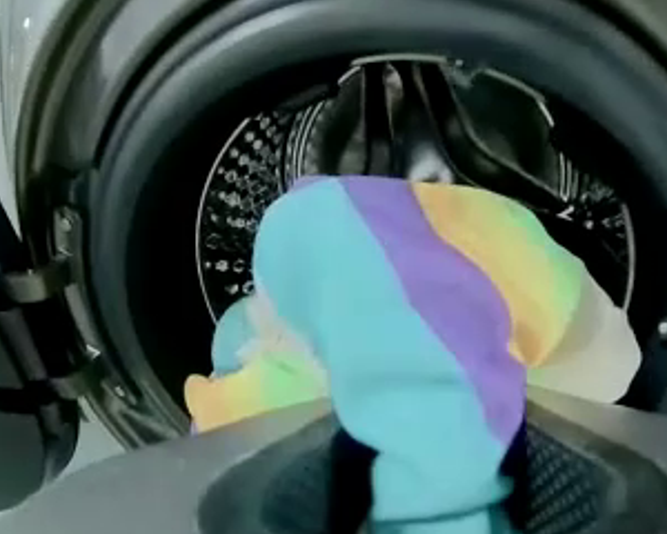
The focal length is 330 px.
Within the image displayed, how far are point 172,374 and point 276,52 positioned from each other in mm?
231

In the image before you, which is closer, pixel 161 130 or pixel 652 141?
pixel 652 141

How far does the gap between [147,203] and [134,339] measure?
10.3 cm

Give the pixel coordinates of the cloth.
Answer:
[407, 354]

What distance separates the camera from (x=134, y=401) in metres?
0.269

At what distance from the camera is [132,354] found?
238 mm

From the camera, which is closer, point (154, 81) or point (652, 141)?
point (652, 141)

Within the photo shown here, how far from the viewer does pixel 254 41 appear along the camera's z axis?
0.386 feet

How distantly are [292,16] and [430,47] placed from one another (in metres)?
0.054

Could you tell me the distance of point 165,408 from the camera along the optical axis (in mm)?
261

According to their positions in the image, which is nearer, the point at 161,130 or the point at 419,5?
the point at 419,5

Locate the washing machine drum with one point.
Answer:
(441, 141)

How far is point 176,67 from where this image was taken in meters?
0.132

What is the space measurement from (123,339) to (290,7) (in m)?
0.232

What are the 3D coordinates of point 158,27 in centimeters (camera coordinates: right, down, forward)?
(-8.2, -9.8, 12.3)

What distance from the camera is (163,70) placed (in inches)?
5.25

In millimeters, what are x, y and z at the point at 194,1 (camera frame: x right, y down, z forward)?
(-64, -104, 113)

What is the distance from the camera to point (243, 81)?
130 millimetres

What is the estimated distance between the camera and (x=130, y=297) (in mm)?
216
